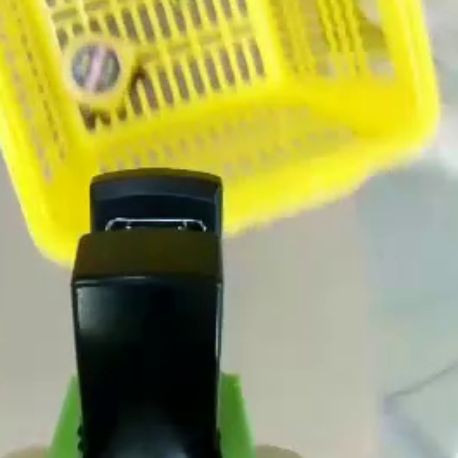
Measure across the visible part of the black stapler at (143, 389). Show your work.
True size ≈ 2.8 cm
Edge pixels: (80, 389), (218, 389)
Apparent size = 218 - 80 = 138 px
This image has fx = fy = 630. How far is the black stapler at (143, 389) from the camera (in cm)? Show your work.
Depth = focal length * true size / apparent size = 630 * 2.8 / 138 = 12.8 cm
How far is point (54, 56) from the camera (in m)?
0.50
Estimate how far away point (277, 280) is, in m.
0.57
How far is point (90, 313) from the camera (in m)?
0.12
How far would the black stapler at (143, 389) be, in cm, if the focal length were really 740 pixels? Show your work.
Depth = focal length * true size / apparent size = 740 * 2.8 / 138 = 15.0 cm
